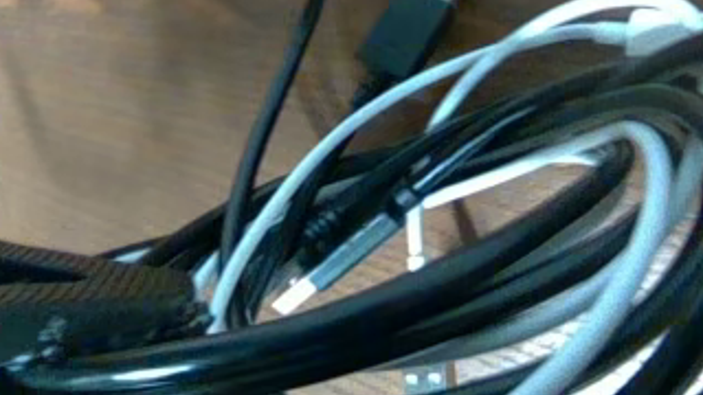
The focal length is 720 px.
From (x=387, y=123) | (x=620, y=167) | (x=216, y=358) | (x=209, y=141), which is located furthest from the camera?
(x=209, y=141)

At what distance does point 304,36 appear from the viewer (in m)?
0.197

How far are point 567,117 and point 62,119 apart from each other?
22.2 centimetres

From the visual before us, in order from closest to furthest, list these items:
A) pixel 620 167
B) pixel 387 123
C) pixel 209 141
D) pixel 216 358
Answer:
pixel 216 358 < pixel 620 167 < pixel 387 123 < pixel 209 141

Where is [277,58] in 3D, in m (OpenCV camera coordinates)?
(-0.021, -0.040, 0.207)

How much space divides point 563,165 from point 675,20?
3.7 centimetres

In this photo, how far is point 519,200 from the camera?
16.2 cm

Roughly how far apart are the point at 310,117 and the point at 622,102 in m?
0.109

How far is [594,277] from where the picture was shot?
9.1cm

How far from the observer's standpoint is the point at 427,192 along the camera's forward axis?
0.124m

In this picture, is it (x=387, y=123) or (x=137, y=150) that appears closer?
(x=387, y=123)

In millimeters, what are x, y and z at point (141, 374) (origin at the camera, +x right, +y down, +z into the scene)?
(-25, 21, 84)

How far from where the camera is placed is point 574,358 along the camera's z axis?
0.082 metres

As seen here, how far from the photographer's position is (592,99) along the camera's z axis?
109 mm

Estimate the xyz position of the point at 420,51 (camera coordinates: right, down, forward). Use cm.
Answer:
(1.6, -3.3, 16.4)

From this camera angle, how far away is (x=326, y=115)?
197 millimetres

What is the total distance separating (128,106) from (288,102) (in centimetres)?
7.7

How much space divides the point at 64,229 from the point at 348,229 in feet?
0.623

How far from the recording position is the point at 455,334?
0.293ft

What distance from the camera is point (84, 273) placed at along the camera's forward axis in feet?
0.325

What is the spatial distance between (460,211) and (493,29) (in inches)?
1.69

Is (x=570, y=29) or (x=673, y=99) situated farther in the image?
(x=570, y=29)

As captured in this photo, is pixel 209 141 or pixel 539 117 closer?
pixel 539 117
